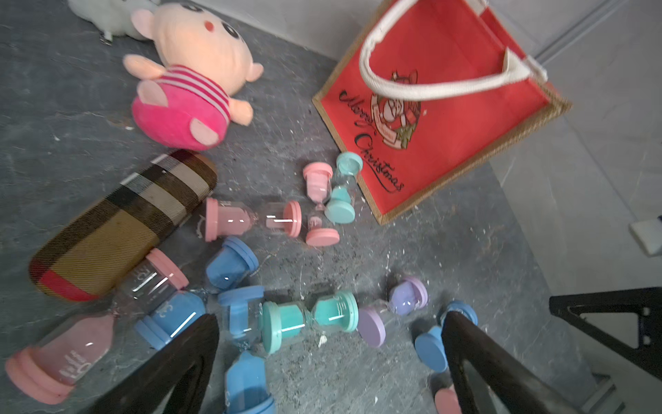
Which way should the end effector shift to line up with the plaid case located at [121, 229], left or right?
Left
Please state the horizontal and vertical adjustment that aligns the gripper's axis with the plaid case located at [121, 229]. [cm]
Left by 18.0 cm, down by 2.5 cm
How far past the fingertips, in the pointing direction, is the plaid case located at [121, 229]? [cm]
10.5 cm
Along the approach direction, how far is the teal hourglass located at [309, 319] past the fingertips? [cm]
12.0 cm
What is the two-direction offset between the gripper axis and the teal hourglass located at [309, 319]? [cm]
Left by 2.4 cm, down by 15.3 cm
